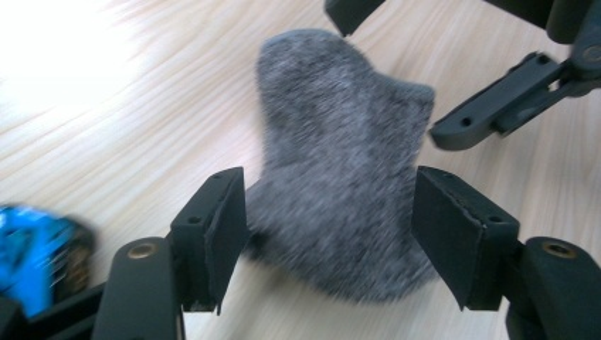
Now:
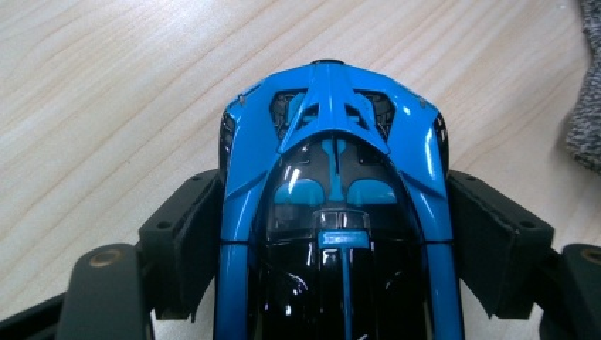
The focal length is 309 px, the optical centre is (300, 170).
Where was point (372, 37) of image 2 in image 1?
[96, 151]
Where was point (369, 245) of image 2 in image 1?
out of view
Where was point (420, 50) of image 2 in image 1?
[134, 158]
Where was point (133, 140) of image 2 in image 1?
out of view
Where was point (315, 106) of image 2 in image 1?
out of view
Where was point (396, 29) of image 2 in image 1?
[118, 143]
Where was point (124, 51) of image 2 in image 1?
out of view
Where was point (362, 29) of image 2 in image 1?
[89, 145]
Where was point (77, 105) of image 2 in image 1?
out of view
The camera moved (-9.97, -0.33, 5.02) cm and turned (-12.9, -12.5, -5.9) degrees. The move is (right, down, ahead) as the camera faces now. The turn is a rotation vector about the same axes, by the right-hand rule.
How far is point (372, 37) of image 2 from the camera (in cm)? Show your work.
In image 1: (96, 151)
Lens distortion: small
Corrected for the turn = (96, 151) rotated by (12.9, 12.5, 5.9) degrees = (181, 68)
Shift in x = 181 - 372 = -191 px
Pixels from centre = 181 - 300 = -119 px
Depth = (focal length * move right - pixels from centre * move ahead) / shift = (309 * (-9.97) - (-119) * 5.02) / (-191) = (-3080.73 - (-597.38)) / (-191) = -2483.35 / (-191) = 13.0 cm
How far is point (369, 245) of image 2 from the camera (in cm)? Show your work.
In image 1: out of view, so can't triangulate
Depth by eye ~ 7.0 cm
